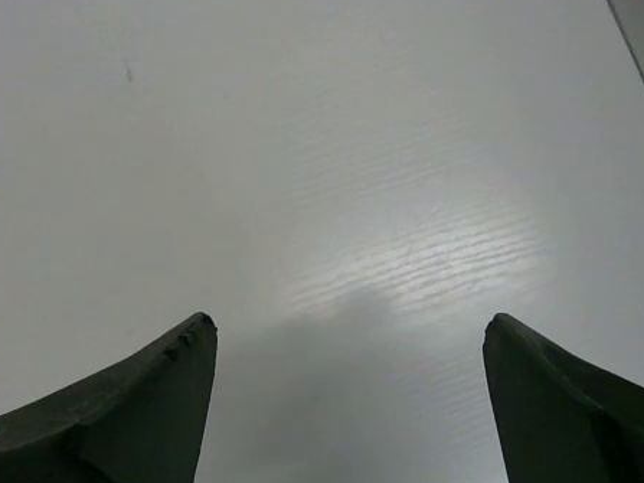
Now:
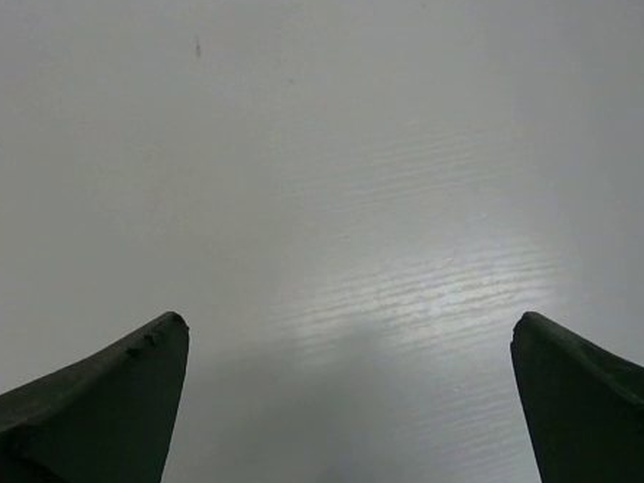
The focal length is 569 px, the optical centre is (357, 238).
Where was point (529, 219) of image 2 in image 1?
[481, 209]
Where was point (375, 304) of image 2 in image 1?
[337, 312]
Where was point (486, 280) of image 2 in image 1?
[444, 274]
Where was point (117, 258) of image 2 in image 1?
[76, 296]
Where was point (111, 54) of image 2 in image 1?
[44, 89]
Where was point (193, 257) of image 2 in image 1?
[152, 286]
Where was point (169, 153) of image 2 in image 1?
[115, 184]
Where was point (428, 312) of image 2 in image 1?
[390, 313]
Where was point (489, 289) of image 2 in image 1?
[447, 283]
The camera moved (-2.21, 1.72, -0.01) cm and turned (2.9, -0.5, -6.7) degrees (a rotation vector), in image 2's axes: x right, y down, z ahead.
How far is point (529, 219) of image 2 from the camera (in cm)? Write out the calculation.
Same point in image 1: (481, 209)
Lens distortion: small
With the camera's turn undone = (481, 209) rotated by (-2.9, 0.5, 6.7) degrees = (487, 253)
Disparity in x = 487 - 529 = -42 px
Pixels from centre = 487 - 357 = 130 px
Depth = (focal length * move right - pixels from centre * move ahead) / disparity = (569 * (-2.21) - 130 * (-0.01)) / (-42) = (-1257.49 - (-1.3)) / (-42) = -1256.19 / (-42) = 29.9 cm
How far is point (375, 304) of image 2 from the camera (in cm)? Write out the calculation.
Same point in image 1: (337, 312)
Lens distortion: small
With the camera's turn undone = (337, 312) rotated by (-2.9, 0.5, 6.7) degrees = (332, 339)
Disparity in x = 332 - 375 = -43 px
Pixels from centre = 332 - 357 = -25 px
Depth = (focal length * move right - pixels from centre * move ahead) / disparity = (569 * (-2.21) - (-25) * (-0.01)) / (-43) = (-1257.49 - 0.25) / (-43) = -1257.74 / (-43) = 29.2 cm
